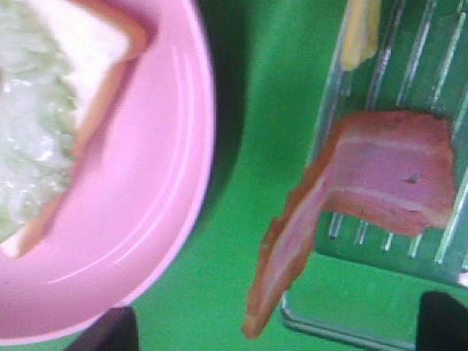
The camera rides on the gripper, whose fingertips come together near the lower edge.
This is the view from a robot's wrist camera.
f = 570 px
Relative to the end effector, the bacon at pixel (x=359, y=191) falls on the right.
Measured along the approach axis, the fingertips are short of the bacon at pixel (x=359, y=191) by 10.9 cm.
